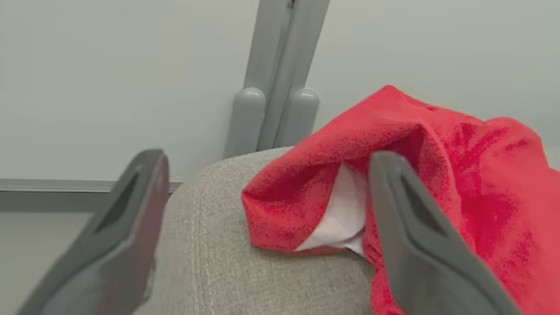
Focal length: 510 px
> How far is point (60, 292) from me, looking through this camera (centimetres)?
approximately 7.4 cm
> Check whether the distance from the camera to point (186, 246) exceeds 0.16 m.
yes
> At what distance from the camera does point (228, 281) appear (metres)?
approximately 0.273 m
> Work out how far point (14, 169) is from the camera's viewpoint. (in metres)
approximately 0.619 m
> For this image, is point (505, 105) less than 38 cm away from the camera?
no
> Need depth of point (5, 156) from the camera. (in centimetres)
approximately 60.3 cm
